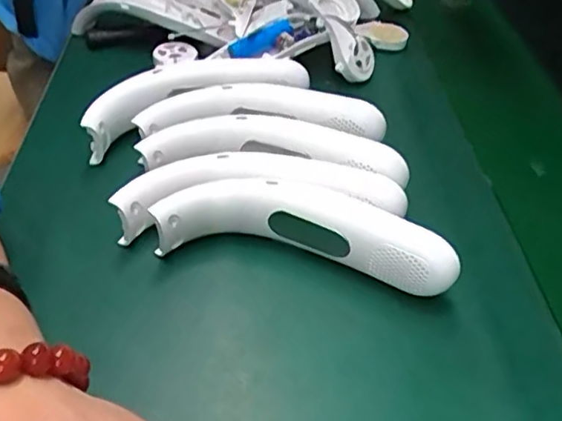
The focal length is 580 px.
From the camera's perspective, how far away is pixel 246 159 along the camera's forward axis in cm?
41.5

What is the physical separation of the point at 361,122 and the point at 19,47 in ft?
1.972

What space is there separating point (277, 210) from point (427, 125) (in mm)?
270

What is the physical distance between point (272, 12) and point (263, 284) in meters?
0.319

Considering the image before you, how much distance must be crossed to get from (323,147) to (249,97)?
0.089 metres

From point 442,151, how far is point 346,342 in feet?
0.941

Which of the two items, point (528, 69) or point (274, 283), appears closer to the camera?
point (274, 283)

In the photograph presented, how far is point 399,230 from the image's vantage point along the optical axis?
14.48 inches

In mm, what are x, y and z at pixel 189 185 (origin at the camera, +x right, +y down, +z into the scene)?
(-63, -17, 402)

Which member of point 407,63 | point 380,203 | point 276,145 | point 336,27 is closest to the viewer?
point 380,203

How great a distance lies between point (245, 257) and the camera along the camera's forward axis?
40.4cm

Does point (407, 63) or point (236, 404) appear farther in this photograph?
point (407, 63)

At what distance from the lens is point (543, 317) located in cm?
38.7

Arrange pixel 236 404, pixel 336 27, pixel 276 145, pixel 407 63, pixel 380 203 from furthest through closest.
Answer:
pixel 407 63 → pixel 336 27 → pixel 276 145 → pixel 380 203 → pixel 236 404

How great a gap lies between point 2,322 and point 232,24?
399 mm

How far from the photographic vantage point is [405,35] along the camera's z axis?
2.087 ft

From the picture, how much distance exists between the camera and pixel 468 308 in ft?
1.270

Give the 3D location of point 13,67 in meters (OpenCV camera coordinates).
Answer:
(-0.393, -0.211, 0.870)

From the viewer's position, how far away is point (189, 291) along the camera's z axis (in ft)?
1.273

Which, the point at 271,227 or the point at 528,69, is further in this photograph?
the point at 528,69

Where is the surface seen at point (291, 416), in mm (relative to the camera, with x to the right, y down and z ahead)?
(6, 116, 329)

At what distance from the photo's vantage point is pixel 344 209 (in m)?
0.381

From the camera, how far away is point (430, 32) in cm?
83.7
